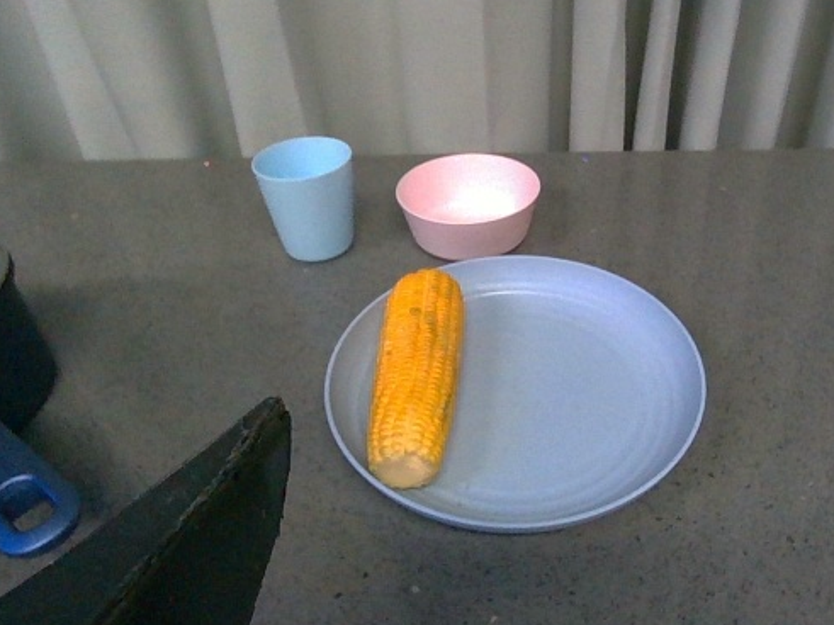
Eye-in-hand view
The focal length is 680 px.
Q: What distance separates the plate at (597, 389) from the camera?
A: 42.0 centimeters from the camera.
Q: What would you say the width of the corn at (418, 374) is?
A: Something like 4.6 centimeters.
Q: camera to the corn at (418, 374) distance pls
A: Roughly 37.2 centimeters.
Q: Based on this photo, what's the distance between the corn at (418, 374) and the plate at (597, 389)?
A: Looks like 11.6 centimeters.
